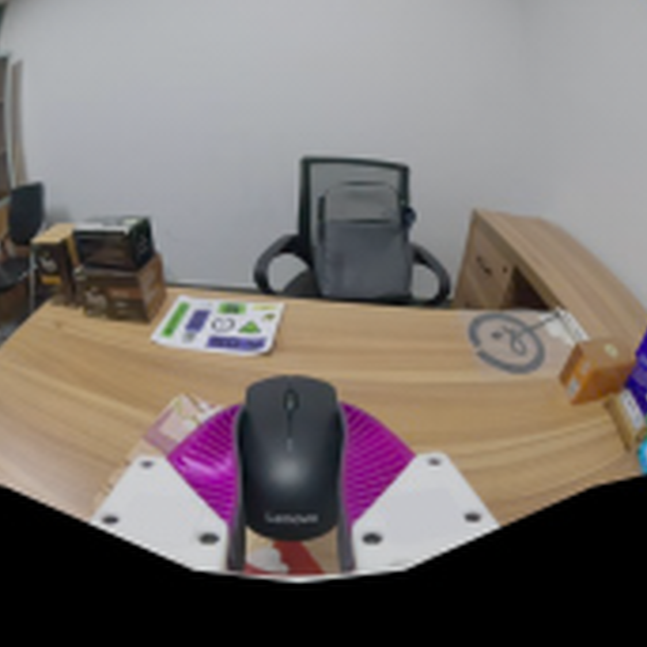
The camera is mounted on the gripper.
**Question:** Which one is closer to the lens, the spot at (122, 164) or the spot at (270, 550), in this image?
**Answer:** I'd say the spot at (270, 550).

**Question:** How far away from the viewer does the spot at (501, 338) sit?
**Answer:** The spot at (501, 338) sits about 534 mm away.

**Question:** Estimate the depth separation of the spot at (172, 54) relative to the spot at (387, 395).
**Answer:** My estimate is 684 mm.

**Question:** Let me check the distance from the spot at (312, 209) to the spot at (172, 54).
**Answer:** Roughly 1168 mm.

